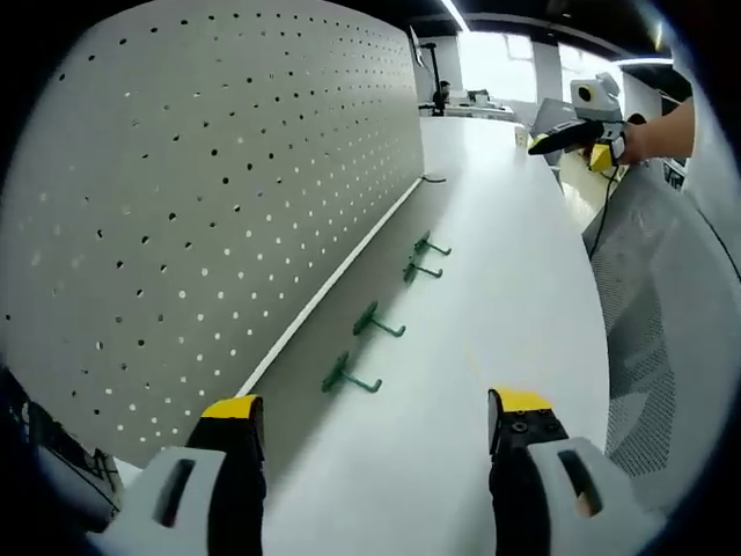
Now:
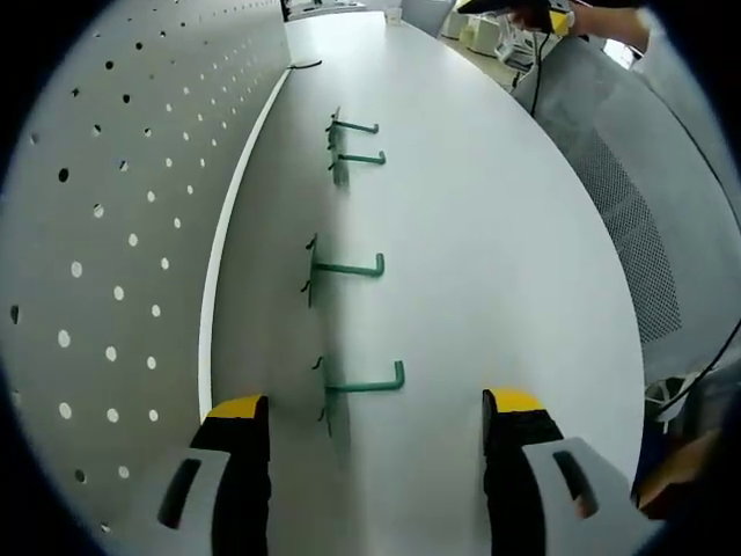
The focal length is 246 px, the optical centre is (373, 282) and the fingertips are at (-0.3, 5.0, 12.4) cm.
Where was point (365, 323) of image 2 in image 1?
[376, 359]
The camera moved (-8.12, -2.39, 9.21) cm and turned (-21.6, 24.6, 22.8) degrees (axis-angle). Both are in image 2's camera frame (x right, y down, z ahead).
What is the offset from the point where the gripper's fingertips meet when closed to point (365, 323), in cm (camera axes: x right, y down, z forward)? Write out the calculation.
Same point in image 1: (376, 359)
Lens distortion: small
With the camera's turn undone = (376, 359) rotated by (21.6, -24.6, -22.8) degrees = (281, 281)
Shift in x = 281 − 365 = -84 px
Pixels from centre = 281 − 373 = -92 px
Depth = (focal length × move right − pixels from centre × move ahead) ÷ shift = (246 × (-8.12) − (-92) × 9.21) ÷ (-84) = (-1997.52 − (-847.32)) ÷ (-84) = -1150.2 ÷ (-84) = 13.7 cm
Right of the camera = (x − centre x) × depth ÷ focal length = (365 − 373) × 13.7 ÷ 246 = -0.4 cm
Down from the camera = (y − centre y) × depth ÷ focal length = (323 − 282) × 13.7 ÷ 246 = 2.3 cm
From the fingertips = (right, down, depth) − fingertips = (-0.4, 2.3, 13.7) − (-0.3, 5.0, 12.4) = (-0.1, -2.7, 1.3) cm
Between the fingers? no
